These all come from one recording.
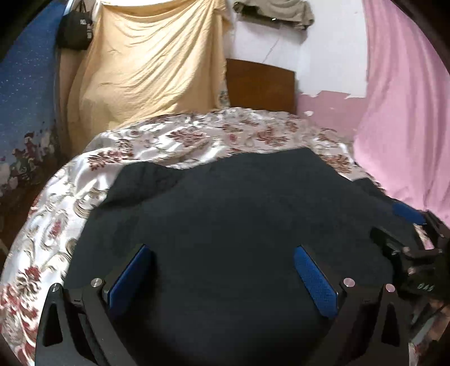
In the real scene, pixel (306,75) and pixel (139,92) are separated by 149.7 centimeters, point to point.
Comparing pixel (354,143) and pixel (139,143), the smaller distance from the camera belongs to pixel (139,143).
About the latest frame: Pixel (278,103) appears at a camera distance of 143.6 centimeters.
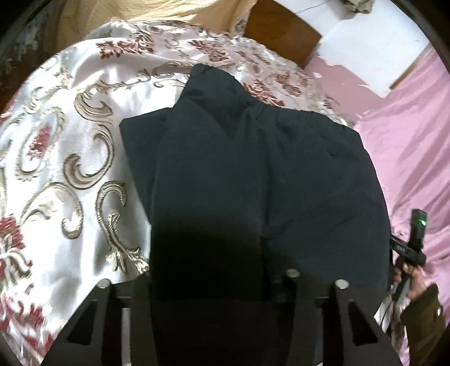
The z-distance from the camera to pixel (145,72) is 21.7 centimeters.
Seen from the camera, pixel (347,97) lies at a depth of 87.8 centimeters.
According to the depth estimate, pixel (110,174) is 12.9 centimeters from the camera.
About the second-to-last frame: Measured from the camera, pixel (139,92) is 82.9 centimeters away.
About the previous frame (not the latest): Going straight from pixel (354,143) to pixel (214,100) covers 111.9 centimeters.
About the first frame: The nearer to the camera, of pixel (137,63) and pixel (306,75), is pixel (137,63).
